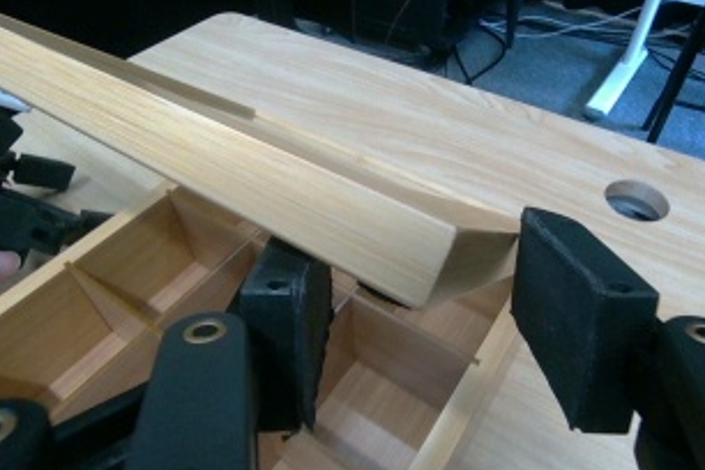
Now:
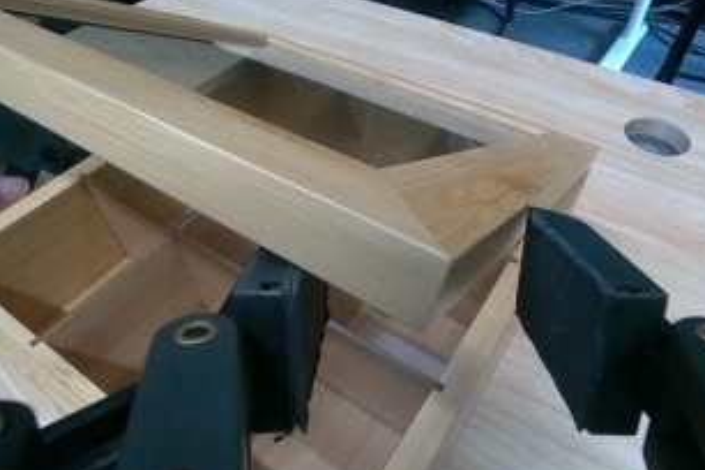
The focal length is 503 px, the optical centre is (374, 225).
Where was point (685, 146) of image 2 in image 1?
[664, 210]
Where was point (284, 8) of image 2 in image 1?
[278, 59]
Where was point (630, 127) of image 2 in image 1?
[610, 189]
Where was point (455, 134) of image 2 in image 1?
hidden
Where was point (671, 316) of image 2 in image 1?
hidden
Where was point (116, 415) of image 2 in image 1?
on the gripper
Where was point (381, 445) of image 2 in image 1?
out of view
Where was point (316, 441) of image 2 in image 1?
out of view
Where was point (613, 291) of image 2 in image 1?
on the gripper
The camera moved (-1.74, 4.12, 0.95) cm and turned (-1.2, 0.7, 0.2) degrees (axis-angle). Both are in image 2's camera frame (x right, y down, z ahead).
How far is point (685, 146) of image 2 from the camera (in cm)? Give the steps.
In image 1: (664, 210)
Lens distortion: small
With the camera's turn undone = (664, 210) rotated by (1.2, -0.7, -0.2) degrees = (656, 199)
Disparity in y = 199 − 146 = 53 px
Pixels from centre = 199 − 225 = -26 px
Depth = (focal length × move down − pixels from centre × move ahead) ÷ disparity = (503 × 4.12 − (-26) × 0.95) ÷ 53 = (2072.36 − (-24.7)) ÷ 53 = 2097.06 ÷ 53 = 39.6 cm
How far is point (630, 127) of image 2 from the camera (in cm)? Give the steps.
In image 1: (610, 189)
Lens distortion: small
With the camera's turn undone = (610, 189) rotated by (1.2, -0.7, -0.2) degrees = (603, 178)
Disparity in y = 178 − 127 = 51 px
Pixels from centre = 178 − 225 = -47 px
Depth = (focal length × move down − pixels from centre × move ahead) ÷ disparity = (503 × 4.12 − (-47) × 0.95) ÷ 51 = (2072.36 − (-44.65)) ÷ 51 = 2117.01 ÷ 51 = 41.5 cm
